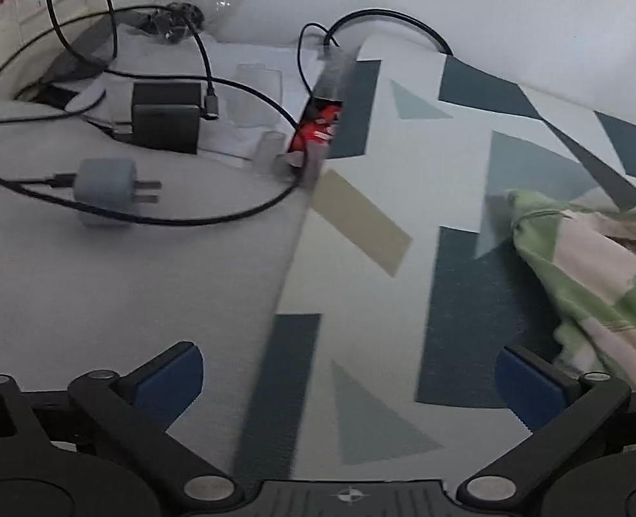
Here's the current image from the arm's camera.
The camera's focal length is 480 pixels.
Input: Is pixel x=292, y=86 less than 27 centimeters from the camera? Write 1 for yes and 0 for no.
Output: 0
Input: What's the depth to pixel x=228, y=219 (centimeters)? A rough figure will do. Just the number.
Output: 28
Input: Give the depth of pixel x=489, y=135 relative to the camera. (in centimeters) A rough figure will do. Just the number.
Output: 40
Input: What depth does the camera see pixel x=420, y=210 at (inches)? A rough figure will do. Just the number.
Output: 13
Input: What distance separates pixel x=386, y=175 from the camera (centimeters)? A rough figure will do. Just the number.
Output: 35
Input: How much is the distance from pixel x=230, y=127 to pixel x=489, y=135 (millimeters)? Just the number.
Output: 220
